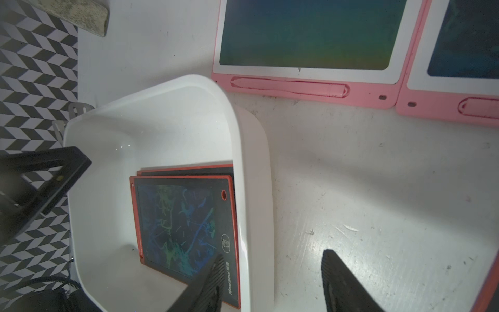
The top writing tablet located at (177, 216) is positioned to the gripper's left.
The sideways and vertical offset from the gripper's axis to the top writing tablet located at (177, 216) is 0.106m left and 0.075m down.
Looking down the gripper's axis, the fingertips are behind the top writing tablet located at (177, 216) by 0.111m.
